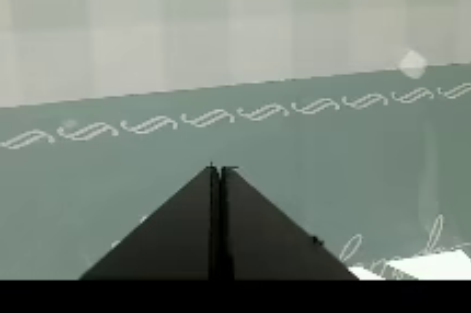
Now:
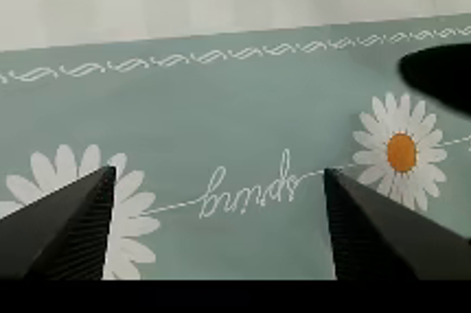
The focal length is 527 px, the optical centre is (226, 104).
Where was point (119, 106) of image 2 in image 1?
[247, 162]
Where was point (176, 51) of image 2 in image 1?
[324, 94]
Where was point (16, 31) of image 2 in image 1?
[133, 71]
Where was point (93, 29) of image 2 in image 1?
[225, 67]
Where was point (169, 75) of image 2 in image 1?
[312, 125]
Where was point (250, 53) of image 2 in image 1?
[417, 96]
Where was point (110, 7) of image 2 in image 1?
[250, 38]
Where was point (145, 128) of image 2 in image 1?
[274, 188]
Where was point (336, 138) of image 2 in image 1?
out of view
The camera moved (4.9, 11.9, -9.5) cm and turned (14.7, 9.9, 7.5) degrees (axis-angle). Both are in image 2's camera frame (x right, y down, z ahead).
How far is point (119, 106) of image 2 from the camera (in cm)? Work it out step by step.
Match in image 1: (247, 162)
Lens distortion: small
Corrected for the turn = (247, 162) rotated by (-14.7, -9.9, -7.5) degrees = (171, 310)
Disparity in y = 310 - 106 = 204 px
Pixels from centre = 310 - 104 = 206 px
Depth = (focal length · move down - pixels from centre · move ahead) / disparity = (527 · 11.9 - 206 · (-9.5)) / 204 = (6271.3 - (-1957)) / 204 = 8228.3 / 204 = 40.3 cm
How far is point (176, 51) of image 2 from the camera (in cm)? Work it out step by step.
Match in image 1: (324, 94)
Lens distortion: small
Corrected for the turn = (324, 94) rotated by (-14.7, -9.9, -7.5) degrees = (240, 224)
Disparity in y = 224 - 51 = 173 px
Pixels from centre = 224 - 104 = 120 px
Depth = (focal length · move down - pixels from centre · move ahead) / disparity = (527 · 11.9 - 120 · (-9.5)) / 173 = (6271.3 - (-1140)) / 173 = 7411.3 / 173 = 42.8 cm
